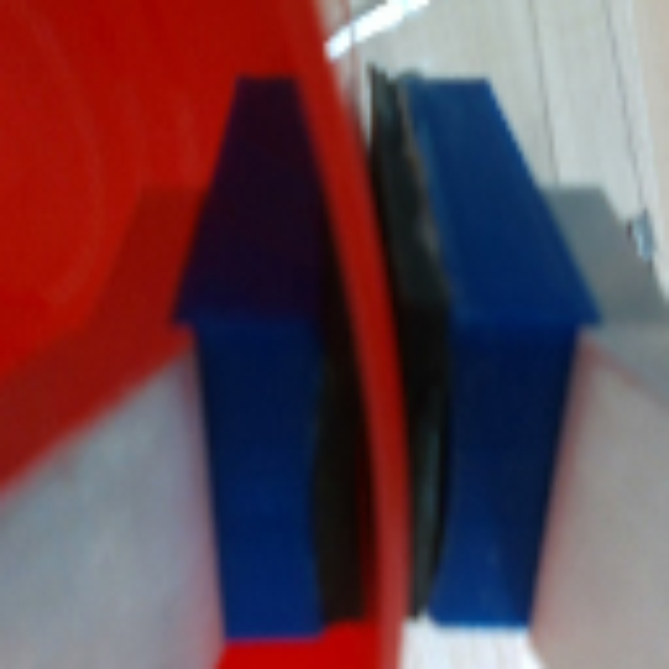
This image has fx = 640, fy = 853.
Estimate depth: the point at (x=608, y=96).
Roughly 25.0 cm

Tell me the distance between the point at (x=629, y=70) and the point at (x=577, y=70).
Roughly 2.1 cm

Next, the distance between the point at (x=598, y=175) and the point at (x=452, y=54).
Roughly 7.0 cm

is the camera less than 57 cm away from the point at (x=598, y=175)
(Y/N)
Y

